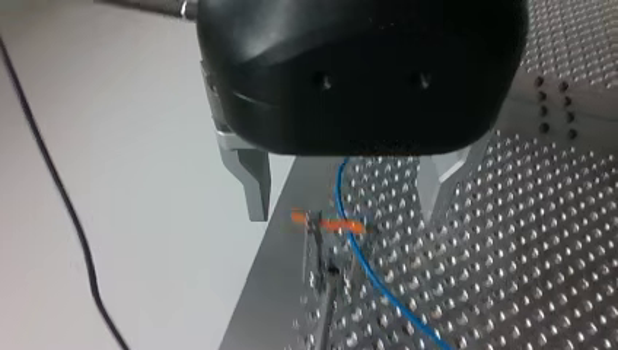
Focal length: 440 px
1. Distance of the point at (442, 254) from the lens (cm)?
The camera is 38.6 cm from the point at (442, 254).
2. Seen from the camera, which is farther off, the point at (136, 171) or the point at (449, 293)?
The point at (136, 171), by depth.
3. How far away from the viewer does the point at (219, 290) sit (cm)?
Depth: 37.8 cm.
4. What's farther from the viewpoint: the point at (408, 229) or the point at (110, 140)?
I'd go with the point at (110, 140).
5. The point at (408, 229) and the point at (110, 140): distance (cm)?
I get 34.1 cm.
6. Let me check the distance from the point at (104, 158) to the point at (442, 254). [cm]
About 36.3 cm, straight-line.
